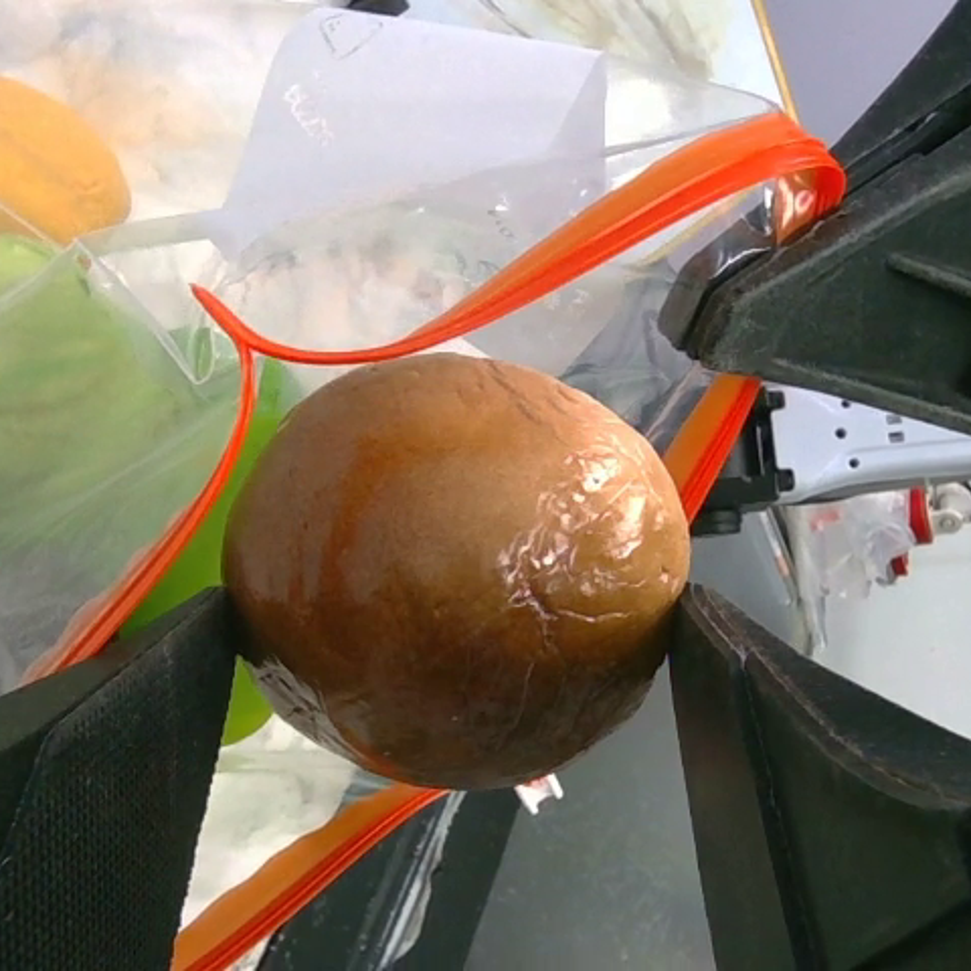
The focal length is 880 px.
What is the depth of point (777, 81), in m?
0.553
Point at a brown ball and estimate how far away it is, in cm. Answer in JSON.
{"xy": [450, 569], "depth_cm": 11.5}
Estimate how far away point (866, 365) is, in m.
0.155
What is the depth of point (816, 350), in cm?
14.5
